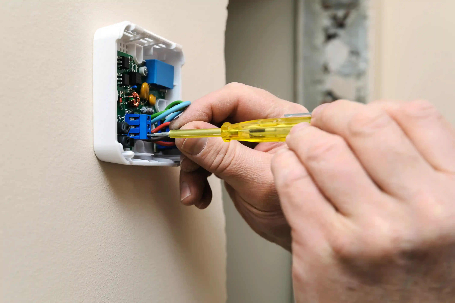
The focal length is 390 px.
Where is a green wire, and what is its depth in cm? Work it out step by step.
Position in the image: (165, 109)
Edges: (150, 118), (181, 100)
Apparent size = √((181 − 150)² + (118 − 100)²) = 36 px
Physical size ≈ 2.4 cm
Depth = focal length × physical size ÷ apparent size = 390 × 2.4 ÷ 36 = 26.0 cm
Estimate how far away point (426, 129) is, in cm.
16.7
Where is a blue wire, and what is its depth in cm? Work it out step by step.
Position in the image: (170, 111)
Edges: (150, 122), (190, 101)
Apparent size = √((190 − 150)² + (122 − 101)²) = 45 px
Physical size ≈ 3.0 cm
Depth = focal length × physical size ÷ apparent size = 390 × 3.0 ÷ 45 = 26.0 cm
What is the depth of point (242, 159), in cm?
26.5
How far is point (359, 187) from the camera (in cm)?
16.6
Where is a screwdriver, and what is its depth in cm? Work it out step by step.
Position in the image: (242, 131)
Edges: (149, 136), (310, 120)
Apparent size = √((310 − 149)² + (136 − 120)²) = 162 px
Physical size ≈ 8.3 cm
Depth = focal length × physical size ÷ apparent size = 390 × 8.3 ÷ 162 = 20.0 cm
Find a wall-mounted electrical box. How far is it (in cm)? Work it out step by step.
Position in the image: (133, 93)
Edges: (133, 23), (133, 164)
Apparent size = 164 − 23 = 141 px
Physical size ≈ 8.8 cm
Depth = focal length × physical size ÷ apparent size = 390 × 8.8 ÷ 141 = 24.3 cm
